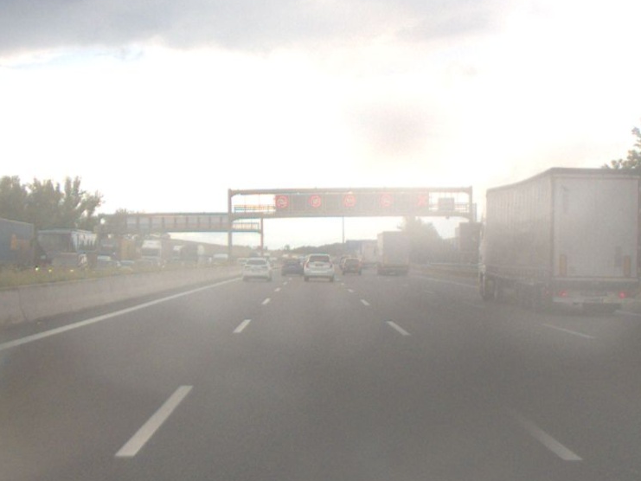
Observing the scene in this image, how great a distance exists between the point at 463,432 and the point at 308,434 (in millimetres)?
1426

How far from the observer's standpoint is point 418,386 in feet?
56.5

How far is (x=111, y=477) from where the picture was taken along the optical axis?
9.99 m

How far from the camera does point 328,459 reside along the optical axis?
10.7 metres

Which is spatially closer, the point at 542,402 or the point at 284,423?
the point at 284,423

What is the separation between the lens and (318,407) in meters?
14.7

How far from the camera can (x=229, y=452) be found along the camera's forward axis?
11.2 m

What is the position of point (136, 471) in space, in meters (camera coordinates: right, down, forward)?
(-1.35, 1.61, 10.19)

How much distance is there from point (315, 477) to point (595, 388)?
7.97 m

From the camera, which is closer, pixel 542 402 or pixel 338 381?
pixel 542 402

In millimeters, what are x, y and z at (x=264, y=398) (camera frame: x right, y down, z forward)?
(-625, 1680, 15561)

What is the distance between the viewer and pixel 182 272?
239 ft

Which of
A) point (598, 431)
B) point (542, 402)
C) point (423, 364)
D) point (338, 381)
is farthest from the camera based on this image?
point (423, 364)

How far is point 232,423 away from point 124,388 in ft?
12.2

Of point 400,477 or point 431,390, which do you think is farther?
point 431,390

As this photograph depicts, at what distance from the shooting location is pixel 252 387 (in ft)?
55.7

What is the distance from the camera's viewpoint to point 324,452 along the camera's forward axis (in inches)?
436

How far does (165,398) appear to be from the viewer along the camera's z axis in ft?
50.7

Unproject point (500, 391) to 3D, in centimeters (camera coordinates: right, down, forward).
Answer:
(215, 172, 1666)

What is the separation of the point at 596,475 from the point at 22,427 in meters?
5.34

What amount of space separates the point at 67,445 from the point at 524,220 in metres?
27.8

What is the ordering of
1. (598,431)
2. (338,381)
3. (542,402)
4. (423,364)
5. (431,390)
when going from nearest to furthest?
(598,431)
(542,402)
(431,390)
(338,381)
(423,364)

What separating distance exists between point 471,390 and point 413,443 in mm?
5028
